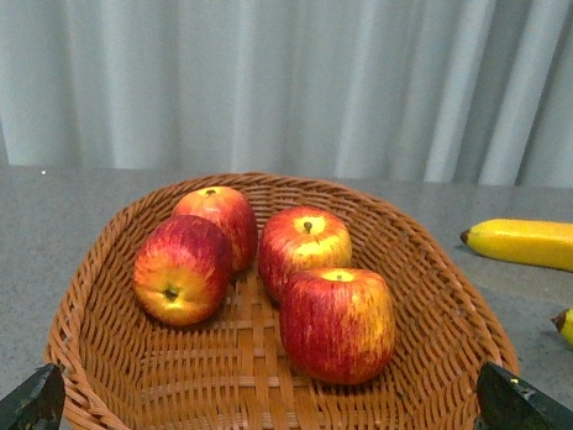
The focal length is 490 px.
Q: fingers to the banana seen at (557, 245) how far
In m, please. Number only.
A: 0.449
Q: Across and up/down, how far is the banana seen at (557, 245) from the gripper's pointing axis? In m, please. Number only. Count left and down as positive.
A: -0.296, 0.132
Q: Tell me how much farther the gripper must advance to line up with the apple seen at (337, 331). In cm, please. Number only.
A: 13.2
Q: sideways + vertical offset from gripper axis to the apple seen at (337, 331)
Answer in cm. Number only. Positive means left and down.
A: -5.5, 9.1
